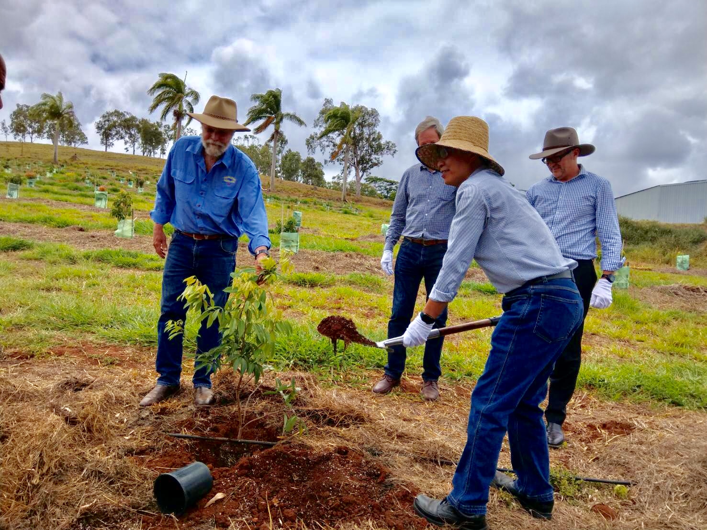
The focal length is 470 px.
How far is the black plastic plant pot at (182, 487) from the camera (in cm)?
208.8
